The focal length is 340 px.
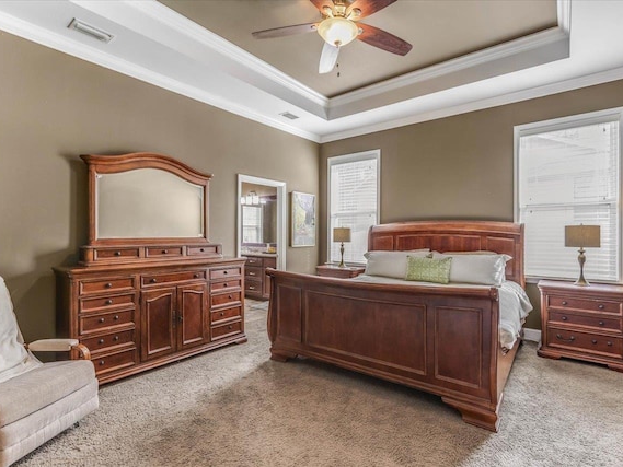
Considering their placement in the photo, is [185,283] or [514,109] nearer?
[185,283]

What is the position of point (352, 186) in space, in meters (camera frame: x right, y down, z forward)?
(0.71, -0.82, 5.84)

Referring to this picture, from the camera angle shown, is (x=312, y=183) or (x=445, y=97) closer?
(x=445, y=97)

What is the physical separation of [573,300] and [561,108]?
2228 millimetres

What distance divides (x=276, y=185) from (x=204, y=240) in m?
1.67

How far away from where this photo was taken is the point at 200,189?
4.18 meters

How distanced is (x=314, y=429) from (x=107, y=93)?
3.63 metres

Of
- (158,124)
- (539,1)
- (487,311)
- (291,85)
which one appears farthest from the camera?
(291,85)

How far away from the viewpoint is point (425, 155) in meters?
4.93

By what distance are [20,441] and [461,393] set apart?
8.92 ft

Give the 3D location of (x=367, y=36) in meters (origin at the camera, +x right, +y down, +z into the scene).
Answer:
(0.47, -1.64, 2.78)

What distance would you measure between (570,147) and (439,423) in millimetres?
3510

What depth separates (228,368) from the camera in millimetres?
3316

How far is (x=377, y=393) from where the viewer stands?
2.75 meters

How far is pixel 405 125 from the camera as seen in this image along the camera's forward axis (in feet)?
16.8

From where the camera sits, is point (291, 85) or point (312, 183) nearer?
point (291, 85)

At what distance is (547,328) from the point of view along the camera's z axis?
3480 millimetres

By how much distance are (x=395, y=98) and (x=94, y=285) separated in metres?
4.11

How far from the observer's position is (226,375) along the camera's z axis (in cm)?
313

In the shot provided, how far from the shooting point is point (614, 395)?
2.65m

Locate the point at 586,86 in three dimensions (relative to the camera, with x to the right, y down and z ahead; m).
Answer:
(3.10, -1.66, 3.71)

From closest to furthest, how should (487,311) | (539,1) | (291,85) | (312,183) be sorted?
(487,311)
(539,1)
(291,85)
(312,183)

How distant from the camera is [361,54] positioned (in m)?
3.86
